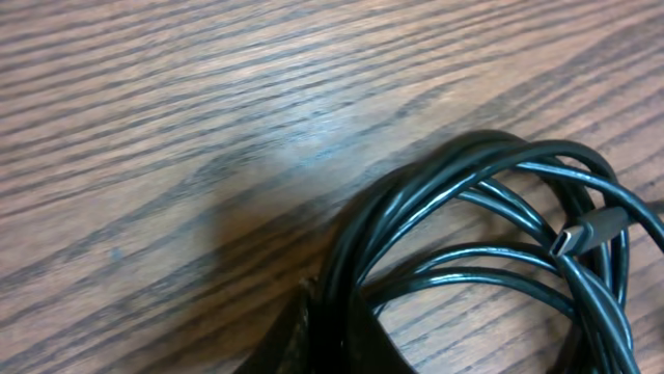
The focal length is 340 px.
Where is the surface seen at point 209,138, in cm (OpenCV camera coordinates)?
(-4.0, -1.6, 10.8)

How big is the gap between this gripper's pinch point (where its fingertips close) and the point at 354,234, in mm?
22

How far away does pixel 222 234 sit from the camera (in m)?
0.106

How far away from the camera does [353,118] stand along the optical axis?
11.5cm

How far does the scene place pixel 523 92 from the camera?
125 mm

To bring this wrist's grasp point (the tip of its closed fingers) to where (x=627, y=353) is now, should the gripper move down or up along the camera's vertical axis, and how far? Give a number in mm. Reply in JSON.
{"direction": "down", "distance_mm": 18}

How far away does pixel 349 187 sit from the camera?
0.113 m

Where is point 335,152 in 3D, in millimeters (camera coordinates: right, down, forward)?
(1, -12, 113)

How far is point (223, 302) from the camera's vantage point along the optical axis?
0.344 ft

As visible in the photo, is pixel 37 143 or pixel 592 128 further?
pixel 592 128

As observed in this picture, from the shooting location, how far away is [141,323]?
0.101 m

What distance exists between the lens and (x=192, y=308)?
104 mm

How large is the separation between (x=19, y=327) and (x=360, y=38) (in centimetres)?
13.8

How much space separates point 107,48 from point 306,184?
76 mm

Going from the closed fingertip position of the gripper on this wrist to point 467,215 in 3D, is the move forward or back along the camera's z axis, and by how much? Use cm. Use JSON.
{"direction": "forward", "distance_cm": 2.3}

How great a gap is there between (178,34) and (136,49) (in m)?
0.014

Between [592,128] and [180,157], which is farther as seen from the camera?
[592,128]

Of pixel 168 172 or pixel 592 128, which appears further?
pixel 592 128

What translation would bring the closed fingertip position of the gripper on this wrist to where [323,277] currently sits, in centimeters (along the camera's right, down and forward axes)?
(-0.2, -0.7, 0.5)

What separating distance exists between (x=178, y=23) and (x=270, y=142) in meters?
0.049

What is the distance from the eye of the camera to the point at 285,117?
0.111 m

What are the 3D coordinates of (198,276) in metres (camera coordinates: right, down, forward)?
(-0.042, 0.028, 0.104)

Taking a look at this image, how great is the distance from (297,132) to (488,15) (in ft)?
0.278

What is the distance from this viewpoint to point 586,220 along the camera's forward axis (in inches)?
4.16

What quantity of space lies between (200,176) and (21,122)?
54 mm
